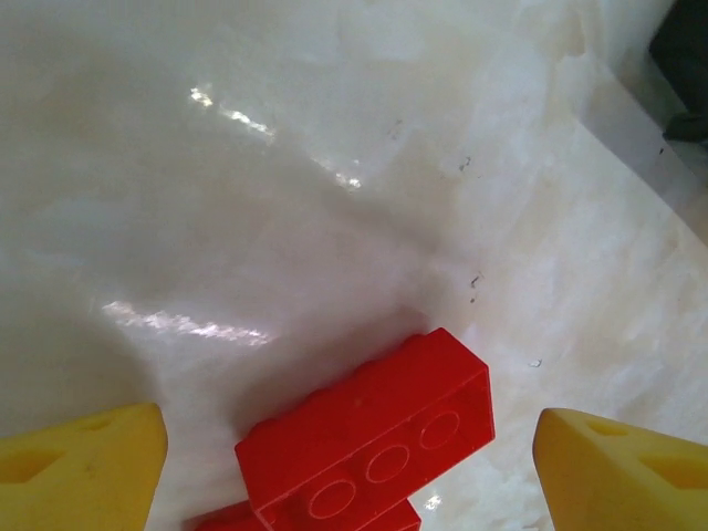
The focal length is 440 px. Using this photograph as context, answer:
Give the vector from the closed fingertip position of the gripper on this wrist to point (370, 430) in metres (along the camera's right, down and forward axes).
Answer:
(0.005, 0.003, 0.008)

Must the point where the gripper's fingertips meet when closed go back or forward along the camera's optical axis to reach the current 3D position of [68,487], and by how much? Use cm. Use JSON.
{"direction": "back", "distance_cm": 3.1}

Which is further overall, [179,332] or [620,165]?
[620,165]

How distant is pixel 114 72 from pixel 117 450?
64 millimetres

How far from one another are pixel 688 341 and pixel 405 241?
0.197 meters

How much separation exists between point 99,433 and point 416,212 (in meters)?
0.081

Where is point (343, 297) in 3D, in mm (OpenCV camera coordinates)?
(-1, 7, 109)

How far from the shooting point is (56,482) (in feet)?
0.202

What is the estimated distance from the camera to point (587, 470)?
75 millimetres

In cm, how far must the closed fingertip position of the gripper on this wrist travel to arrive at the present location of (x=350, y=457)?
0.9

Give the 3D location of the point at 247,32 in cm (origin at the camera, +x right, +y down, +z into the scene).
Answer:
(-1.7, -4.1, 7.5)

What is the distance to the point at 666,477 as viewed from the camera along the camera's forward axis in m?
0.071

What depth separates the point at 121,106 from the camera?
0.071 metres

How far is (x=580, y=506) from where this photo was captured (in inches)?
3.05

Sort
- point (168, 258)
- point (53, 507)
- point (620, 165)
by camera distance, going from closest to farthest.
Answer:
point (53, 507) → point (168, 258) → point (620, 165)

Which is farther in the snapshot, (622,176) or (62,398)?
(622,176)

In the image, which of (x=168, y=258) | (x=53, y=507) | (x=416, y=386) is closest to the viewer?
(x=53, y=507)

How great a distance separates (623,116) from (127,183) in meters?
0.133

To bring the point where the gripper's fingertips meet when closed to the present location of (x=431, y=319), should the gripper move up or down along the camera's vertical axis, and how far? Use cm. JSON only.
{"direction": "up", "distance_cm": 2.0}

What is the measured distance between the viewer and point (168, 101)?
0.243 feet

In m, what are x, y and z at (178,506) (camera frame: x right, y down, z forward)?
(-0.044, 0.063, 0.114)

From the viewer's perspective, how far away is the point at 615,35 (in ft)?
0.366

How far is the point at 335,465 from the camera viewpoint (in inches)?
3.81

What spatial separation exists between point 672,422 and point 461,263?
234mm

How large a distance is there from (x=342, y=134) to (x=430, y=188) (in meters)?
0.028

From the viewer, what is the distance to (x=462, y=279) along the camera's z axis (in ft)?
0.410

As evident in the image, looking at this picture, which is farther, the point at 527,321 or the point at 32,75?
the point at 527,321
